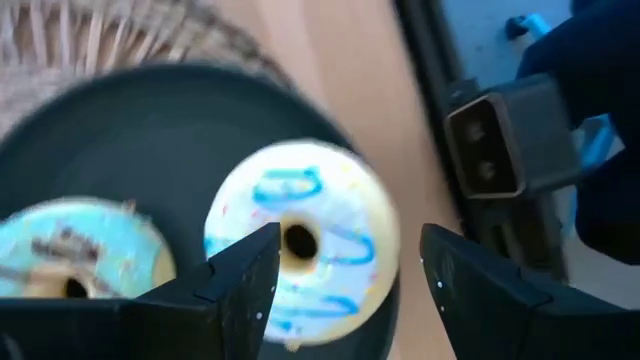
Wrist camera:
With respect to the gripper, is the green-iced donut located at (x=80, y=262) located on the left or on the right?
left

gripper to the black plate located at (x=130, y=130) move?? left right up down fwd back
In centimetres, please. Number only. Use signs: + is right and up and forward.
[-10.0, 2.8, 5.2]

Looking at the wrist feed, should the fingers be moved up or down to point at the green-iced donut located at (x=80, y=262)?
down

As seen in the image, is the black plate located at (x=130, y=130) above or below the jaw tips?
above

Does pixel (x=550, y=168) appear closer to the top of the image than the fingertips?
yes

